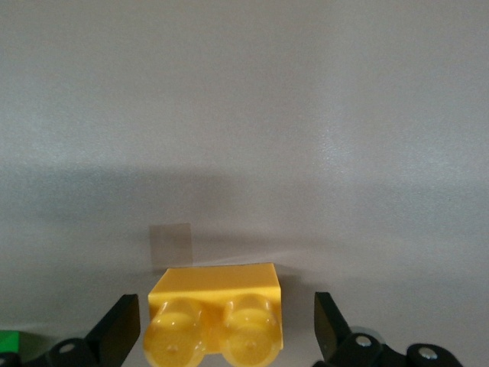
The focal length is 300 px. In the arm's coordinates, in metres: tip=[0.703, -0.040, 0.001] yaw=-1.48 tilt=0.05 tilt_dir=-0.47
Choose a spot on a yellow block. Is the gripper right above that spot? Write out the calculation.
Yellow block: at (208, 310)
Going straight down, the gripper lands at: (228, 298)
Error right in the image: about -0.008 m
Error up in the image: about 0.005 m (measured in the arm's xy plane; from this camera angle, the point appears below the landing spot)
Image right, in the arm's axes = (cos(yaw), sin(yaw)) = (cos(-1.48), sin(-1.48)) = (0.091, -0.996)
Image up, in the arm's axes = (-sin(yaw), cos(yaw)) = (0.996, 0.091)
Move = error right * image right + error up * image up = -0.008 * (0.091, -0.996) + 0.005 * (0.996, 0.091) = (0.004, 0.008) m
New position = tip + move = (0.703, -0.040) + (0.004, 0.008) = (0.707, -0.032) m
Length of the move = sqrt(0.004^2 + 0.008^2) = 0.009 m
Lined up (within 0.02 m)? 0.009 < 0.02, so yes
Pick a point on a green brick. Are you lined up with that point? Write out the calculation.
Green brick: at (12, 345)
Going straight down, the gripper lands at: (228, 298)
Error right in the image: about -0.124 m
Error up in the image: about -0.027 m
Image right, in the arm's axes = (cos(yaw), sin(yaw)) = (cos(-1.48), sin(-1.48)) = (0.091, -0.996)
Image up, in the arm's axes = (-sin(yaw), cos(yaw)) = (0.996, 0.091)
Move = error right * image right + error up * image up = -0.124 * (0.091, -0.996) + (-0.027) * (0.996, 0.091) = (-0.038, 0.121) m
New position = tip + move = (0.703, -0.040) + (-0.038, 0.121) = (0.665, 0.081) m
Length of the move = sqrt((-0.038)^2 + 0.121^2) = 0.127 m
Lined up (within 0.02 m)? 0.127 >= 0.02, so no
